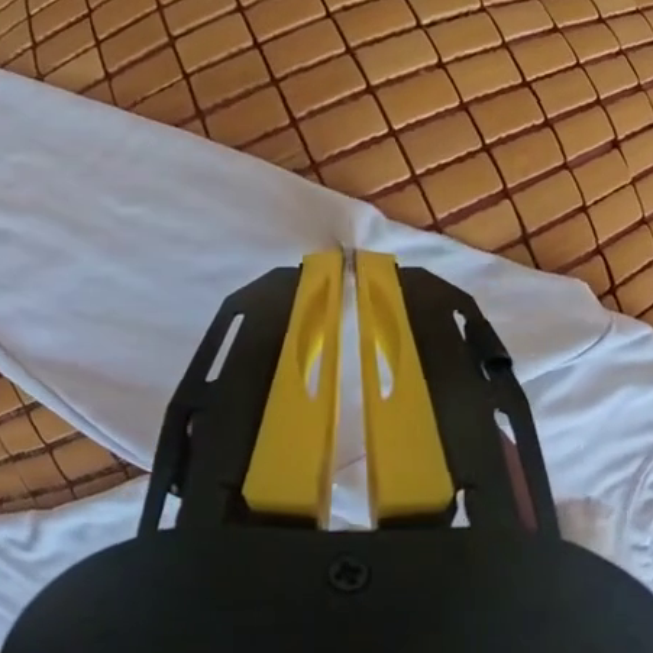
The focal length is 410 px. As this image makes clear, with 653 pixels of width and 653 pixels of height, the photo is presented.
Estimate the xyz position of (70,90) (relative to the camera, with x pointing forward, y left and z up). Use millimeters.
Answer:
(157, 131, 111)

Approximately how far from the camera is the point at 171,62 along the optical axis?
155 mm

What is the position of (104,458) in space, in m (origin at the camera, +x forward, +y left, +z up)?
(0.188, 0.112, -0.070)

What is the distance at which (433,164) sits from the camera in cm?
16.3

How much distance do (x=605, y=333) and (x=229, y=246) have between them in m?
0.179

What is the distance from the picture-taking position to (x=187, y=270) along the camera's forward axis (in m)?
0.170

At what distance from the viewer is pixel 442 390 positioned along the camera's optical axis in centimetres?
7.7

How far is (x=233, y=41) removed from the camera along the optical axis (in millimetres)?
153

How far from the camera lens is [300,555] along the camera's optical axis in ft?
0.172

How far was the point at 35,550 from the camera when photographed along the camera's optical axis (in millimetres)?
202

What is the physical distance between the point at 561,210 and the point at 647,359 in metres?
0.093

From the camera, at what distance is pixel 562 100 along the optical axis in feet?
0.515

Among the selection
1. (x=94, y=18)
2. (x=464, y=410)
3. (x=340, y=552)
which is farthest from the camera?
(x=94, y=18)

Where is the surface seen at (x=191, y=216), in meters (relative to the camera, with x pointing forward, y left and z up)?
(0.165, 0.058, 0.046)

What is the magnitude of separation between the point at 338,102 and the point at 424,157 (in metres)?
0.046

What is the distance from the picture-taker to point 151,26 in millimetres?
151

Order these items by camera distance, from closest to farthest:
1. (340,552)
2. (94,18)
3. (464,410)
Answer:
1. (340,552)
2. (464,410)
3. (94,18)

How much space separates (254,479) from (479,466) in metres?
0.038

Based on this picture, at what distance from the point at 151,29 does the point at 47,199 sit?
0.097 metres

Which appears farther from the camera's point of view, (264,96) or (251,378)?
(264,96)

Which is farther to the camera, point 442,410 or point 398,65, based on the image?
point 398,65

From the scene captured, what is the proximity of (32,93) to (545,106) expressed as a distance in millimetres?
260

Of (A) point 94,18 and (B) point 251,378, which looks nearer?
(B) point 251,378
